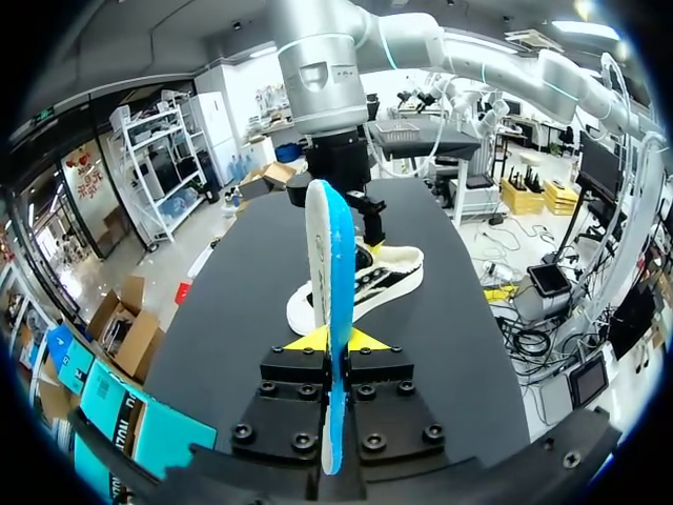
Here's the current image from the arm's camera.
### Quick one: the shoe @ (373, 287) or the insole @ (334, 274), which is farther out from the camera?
the shoe

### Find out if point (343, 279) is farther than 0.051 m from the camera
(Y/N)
Y

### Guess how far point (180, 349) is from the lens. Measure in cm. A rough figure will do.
approx. 34 cm

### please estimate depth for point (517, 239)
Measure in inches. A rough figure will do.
approx. 57 in

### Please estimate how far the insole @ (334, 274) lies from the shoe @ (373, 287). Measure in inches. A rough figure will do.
approx. 11 in

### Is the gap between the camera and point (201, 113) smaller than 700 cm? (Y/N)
Y

